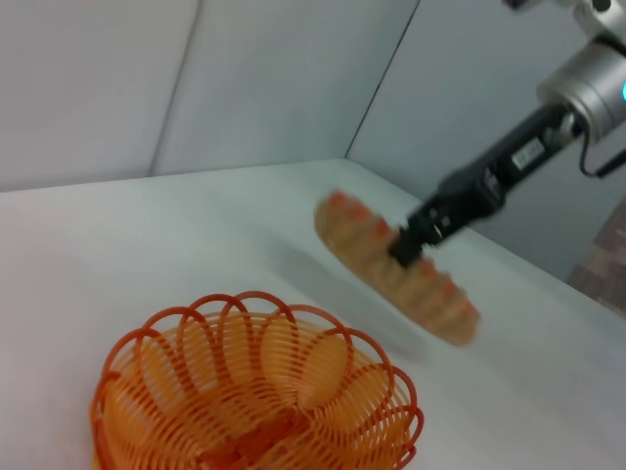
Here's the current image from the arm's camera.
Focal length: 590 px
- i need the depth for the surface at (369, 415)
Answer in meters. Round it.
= 0.33
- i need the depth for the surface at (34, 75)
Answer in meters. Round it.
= 0.39
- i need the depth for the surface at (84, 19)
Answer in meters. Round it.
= 0.39
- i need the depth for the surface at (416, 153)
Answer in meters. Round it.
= 0.82
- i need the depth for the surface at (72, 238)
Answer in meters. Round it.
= 0.40
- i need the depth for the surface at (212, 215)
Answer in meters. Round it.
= 0.51
